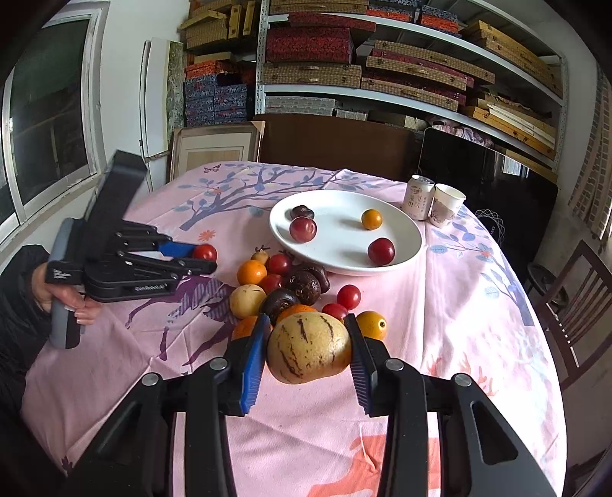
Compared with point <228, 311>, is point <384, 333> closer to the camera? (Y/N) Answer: Y
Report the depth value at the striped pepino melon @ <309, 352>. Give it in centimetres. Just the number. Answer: 9.0
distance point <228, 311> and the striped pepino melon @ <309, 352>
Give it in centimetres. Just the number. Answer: 19.7
